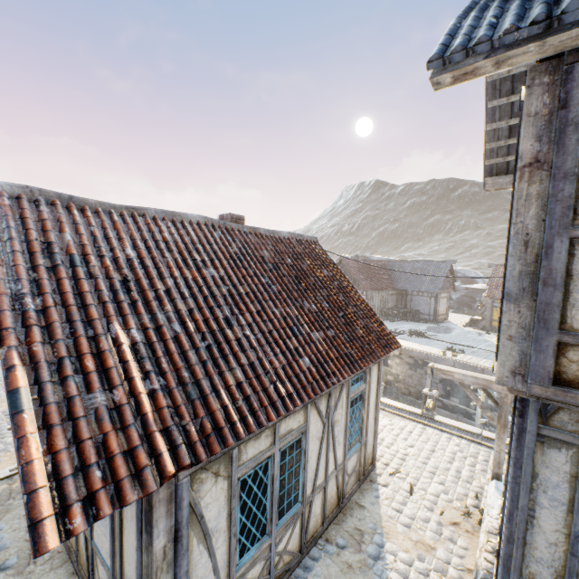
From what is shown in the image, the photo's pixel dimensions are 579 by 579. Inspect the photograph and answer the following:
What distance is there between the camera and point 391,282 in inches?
1221

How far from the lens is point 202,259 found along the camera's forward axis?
5.43 metres

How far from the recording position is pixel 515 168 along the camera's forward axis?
301 cm

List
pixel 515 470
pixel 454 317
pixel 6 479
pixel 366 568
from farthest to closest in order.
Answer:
pixel 454 317 → pixel 6 479 → pixel 366 568 → pixel 515 470

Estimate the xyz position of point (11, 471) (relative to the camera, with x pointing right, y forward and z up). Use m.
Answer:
(-6.40, 6.66, -4.19)

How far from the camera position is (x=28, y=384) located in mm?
2703

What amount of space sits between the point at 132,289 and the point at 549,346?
4757 mm

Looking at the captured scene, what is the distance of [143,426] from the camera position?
9.89ft

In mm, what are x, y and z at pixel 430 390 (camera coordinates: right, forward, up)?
(3104, 6387, -2225)

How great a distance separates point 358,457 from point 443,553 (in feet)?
6.81

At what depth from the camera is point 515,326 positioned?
2787 mm

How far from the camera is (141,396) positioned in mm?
3156

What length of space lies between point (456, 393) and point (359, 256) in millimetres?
36794

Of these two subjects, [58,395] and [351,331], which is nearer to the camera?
[58,395]

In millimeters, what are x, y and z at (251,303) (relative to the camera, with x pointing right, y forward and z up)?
(-704, 5430, -263)

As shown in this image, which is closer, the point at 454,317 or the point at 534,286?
the point at 534,286

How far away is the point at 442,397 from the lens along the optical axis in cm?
1683

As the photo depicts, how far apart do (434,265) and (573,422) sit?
29174 millimetres

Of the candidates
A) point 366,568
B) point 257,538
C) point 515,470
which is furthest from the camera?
point 366,568

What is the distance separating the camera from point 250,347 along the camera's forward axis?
4.67 m

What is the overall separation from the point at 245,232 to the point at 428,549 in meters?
7.38

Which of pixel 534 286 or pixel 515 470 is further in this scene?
pixel 515 470

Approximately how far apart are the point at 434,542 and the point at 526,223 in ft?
20.0
